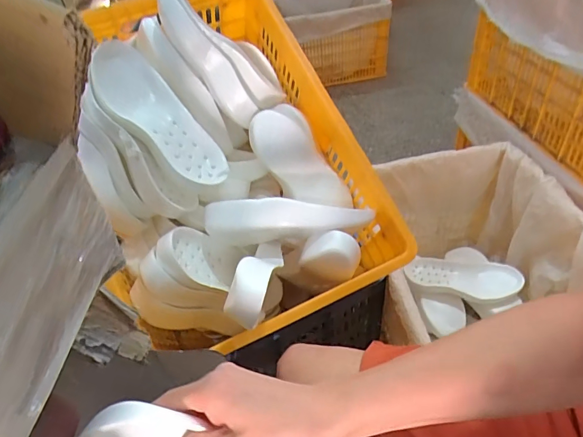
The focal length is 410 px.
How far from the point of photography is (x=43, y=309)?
0.252m

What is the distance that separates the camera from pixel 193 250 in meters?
0.671

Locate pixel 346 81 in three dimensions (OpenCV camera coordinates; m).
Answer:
(0.375, -0.931, 2.765)

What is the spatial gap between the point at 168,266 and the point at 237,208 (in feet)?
0.458

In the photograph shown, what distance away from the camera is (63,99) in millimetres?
280

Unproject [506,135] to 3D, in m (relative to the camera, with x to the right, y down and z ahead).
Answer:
(0.631, -0.244, 1.202)

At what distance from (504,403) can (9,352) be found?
33.8 cm

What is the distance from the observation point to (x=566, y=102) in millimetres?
1005

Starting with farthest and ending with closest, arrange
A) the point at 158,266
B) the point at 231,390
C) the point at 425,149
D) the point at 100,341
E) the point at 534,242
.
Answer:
the point at 425,149, the point at 534,242, the point at 158,266, the point at 100,341, the point at 231,390

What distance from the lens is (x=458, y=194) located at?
123.3 centimetres

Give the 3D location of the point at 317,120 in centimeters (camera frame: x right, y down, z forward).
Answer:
(5.3, -19.7, 82.0)

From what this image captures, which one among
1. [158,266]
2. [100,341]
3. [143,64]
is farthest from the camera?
[143,64]

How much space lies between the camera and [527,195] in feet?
3.750

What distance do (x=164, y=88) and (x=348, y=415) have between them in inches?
24.29

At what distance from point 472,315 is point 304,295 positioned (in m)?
0.625

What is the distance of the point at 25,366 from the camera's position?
23.3 cm

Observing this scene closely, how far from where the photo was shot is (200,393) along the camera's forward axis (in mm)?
292

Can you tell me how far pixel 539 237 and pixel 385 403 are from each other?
914 mm

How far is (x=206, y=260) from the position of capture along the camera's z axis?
2.252 ft

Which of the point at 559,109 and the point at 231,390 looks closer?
the point at 231,390

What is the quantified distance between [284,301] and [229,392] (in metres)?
0.602

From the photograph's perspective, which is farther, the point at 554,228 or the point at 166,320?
the point at 554,228

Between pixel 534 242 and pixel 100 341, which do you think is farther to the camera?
pixel 534 242
